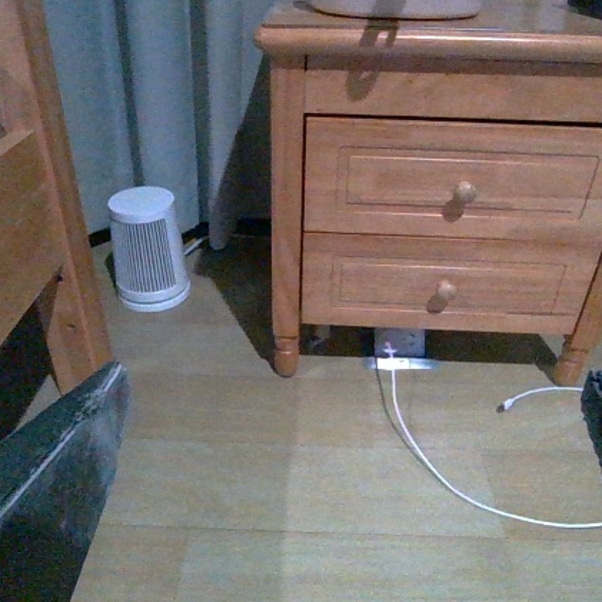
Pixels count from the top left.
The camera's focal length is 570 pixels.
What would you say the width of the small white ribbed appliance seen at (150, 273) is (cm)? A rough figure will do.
12cm
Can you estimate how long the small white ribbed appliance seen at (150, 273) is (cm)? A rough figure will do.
22cm
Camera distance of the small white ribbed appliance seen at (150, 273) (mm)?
989mm
